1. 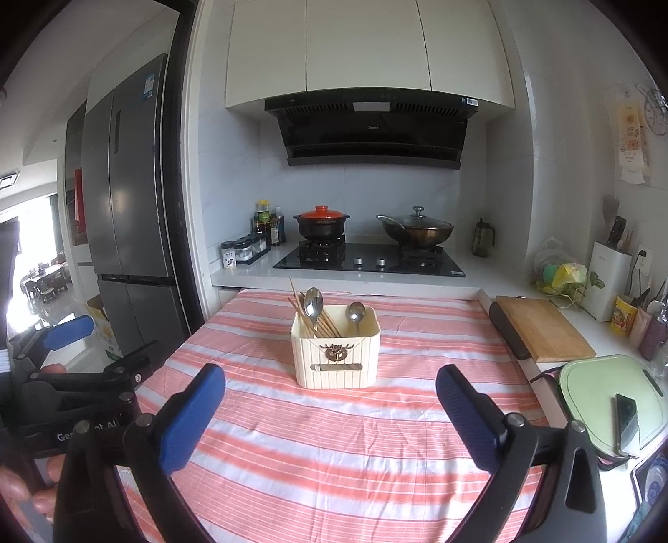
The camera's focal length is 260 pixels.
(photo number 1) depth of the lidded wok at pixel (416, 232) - 936 mm
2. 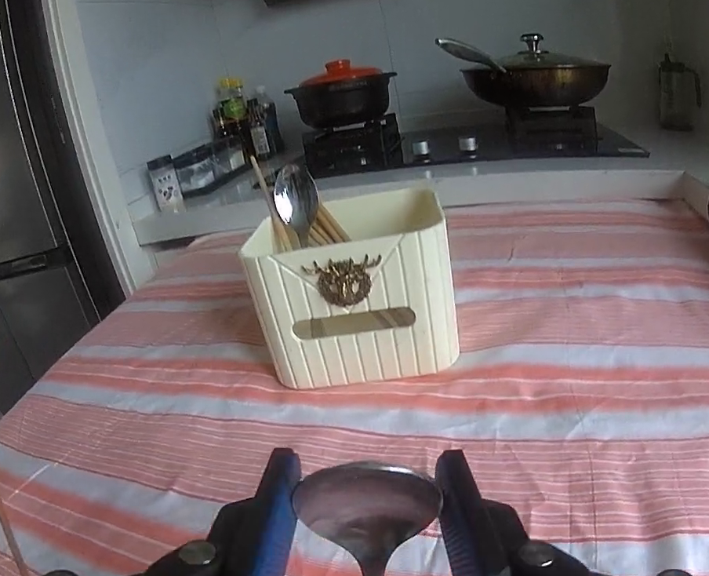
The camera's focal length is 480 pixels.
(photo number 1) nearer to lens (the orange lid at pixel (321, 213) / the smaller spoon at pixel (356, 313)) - the smaller spoon
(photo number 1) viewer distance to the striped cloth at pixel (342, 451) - 348 mm
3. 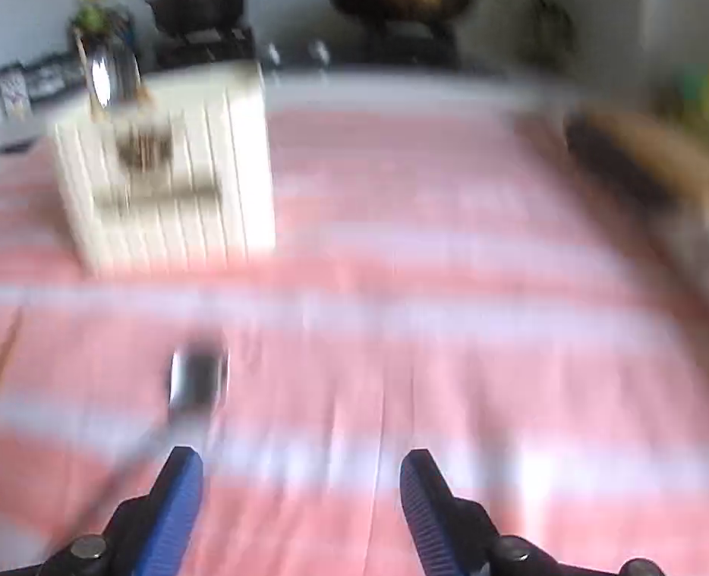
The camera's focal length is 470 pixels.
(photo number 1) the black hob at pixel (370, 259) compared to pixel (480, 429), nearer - pixel (480, 429)
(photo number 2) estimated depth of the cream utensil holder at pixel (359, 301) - 362 mm
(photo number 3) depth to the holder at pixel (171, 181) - 297 mm
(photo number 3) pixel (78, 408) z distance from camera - 220 mm
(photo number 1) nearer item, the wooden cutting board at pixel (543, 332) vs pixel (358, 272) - the wooden cutting board at pixel (543, 332)
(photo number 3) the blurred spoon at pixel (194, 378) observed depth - 234 mm
